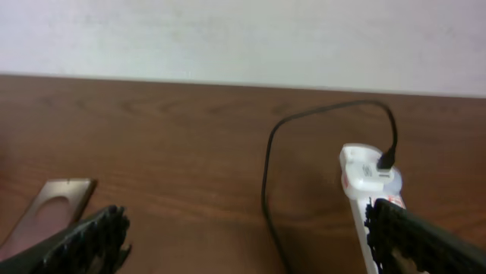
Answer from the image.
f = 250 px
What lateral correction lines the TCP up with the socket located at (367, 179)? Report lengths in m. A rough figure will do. Right 0.16 metres
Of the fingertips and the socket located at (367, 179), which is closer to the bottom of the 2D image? The fingertips
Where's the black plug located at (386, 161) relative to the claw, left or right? Right
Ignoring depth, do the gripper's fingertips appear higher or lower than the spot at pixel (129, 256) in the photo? Higher
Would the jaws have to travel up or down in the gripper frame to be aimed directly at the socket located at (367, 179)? Down
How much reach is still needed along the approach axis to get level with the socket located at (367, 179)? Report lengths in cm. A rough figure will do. 19 centimetres
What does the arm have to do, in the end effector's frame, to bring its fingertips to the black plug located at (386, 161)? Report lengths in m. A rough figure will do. Right 0.19 metres; down 0.09 metres; forward 0.21 metres
